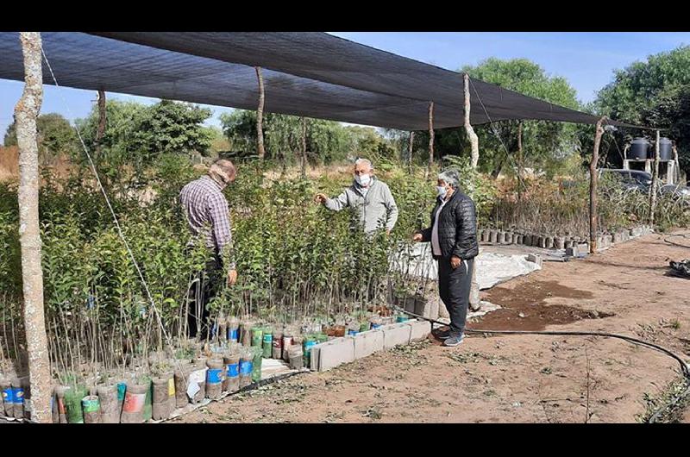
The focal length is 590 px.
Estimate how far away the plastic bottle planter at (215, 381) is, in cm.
343.8
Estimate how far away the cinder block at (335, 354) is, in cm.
410.5
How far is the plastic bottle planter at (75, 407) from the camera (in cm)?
296.1
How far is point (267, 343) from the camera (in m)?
4.199
